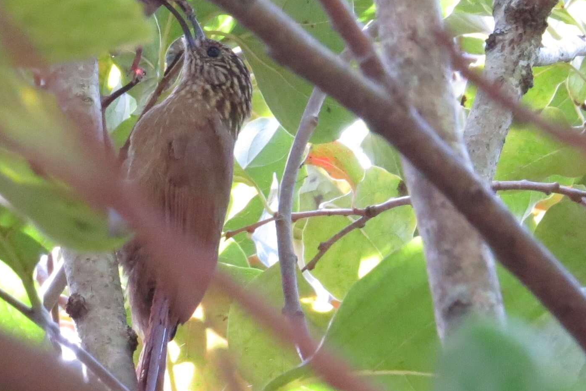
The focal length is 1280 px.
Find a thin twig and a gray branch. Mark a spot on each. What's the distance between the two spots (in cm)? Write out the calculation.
Thin twig: pixel (285, 214), depth ≈ 72.0 cm
Gray branch: pixel (94, 268), depth ≈ 66.1 cm
Offset across the image ≈ 10.7 cm
Depth offset = 72.0 - 66.1 = 5.9 cm
Total distance = √(offset across the image² + depth offset²) = √(10.7² + 5.9²) = 12.2 cm
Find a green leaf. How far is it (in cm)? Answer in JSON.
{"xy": [388, 345], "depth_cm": 56.0}
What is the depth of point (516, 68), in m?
0.68
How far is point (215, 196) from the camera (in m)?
0.94
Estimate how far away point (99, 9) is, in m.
0.41
